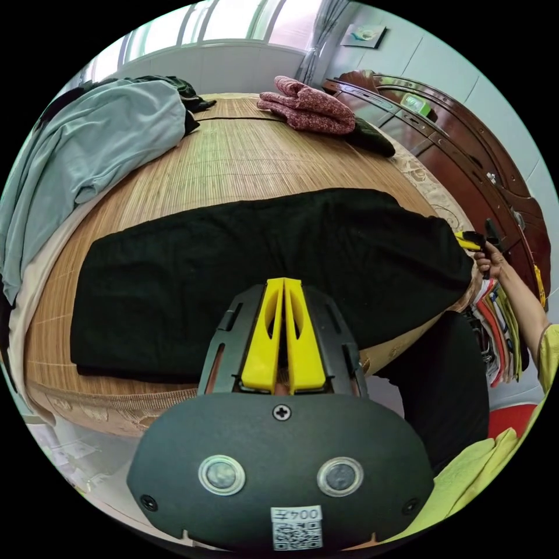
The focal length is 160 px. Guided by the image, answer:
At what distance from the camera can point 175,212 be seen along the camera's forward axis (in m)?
0.221

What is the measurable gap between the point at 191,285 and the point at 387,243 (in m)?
0.325

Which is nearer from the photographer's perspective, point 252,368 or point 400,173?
point 252,368

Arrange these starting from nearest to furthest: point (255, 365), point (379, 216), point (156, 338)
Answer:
1. point (255, 365)
2. point (156, 338)
3. point (379, 216)

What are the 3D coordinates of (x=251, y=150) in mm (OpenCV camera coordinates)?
(-77, -348, 341)

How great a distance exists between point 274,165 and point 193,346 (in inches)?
15.43

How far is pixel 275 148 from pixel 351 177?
0.233m

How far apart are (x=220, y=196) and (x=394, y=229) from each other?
1.142ft

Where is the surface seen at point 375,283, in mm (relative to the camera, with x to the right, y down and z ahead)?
(141, -2, 224)

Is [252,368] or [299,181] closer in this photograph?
[252,368]

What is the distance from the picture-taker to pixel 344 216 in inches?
10.58

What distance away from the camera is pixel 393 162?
618 millimetres

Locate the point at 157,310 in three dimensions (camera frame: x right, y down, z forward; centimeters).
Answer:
(-13.7, 2.9, 15.2)

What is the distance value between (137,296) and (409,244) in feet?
1.547

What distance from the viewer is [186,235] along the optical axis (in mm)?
197

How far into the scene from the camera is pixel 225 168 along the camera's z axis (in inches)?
11.34

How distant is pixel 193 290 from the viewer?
0.170 m

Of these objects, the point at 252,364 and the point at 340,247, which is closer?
the point at 252,364

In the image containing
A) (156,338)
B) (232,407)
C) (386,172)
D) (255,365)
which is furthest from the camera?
(386,172)

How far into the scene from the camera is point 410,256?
0.853 feet

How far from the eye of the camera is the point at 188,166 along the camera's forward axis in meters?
0.278

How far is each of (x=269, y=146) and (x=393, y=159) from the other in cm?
76.4

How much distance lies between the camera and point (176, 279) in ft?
0.562
